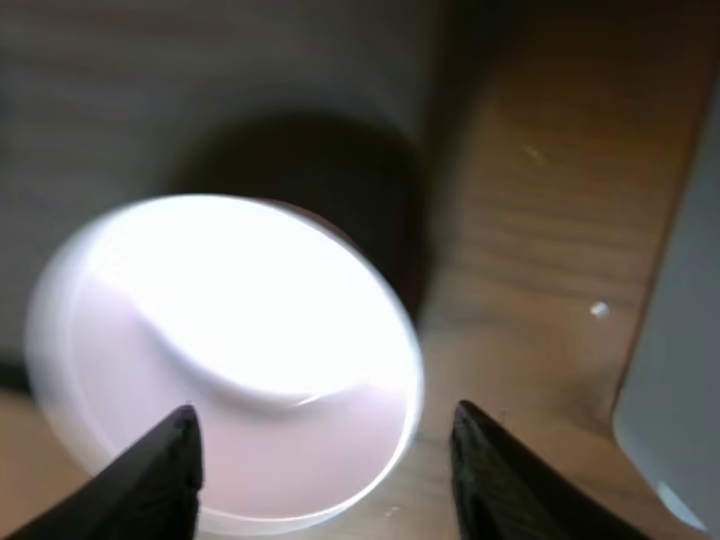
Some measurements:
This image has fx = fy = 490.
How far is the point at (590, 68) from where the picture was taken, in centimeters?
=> 15.2cm.
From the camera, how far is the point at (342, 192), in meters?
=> 0.167m.
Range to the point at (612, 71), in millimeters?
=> 152mm.
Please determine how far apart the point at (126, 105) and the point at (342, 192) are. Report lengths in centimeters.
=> 8.0cm.
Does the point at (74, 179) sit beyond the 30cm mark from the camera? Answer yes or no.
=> No.
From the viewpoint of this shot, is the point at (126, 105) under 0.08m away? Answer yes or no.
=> No.
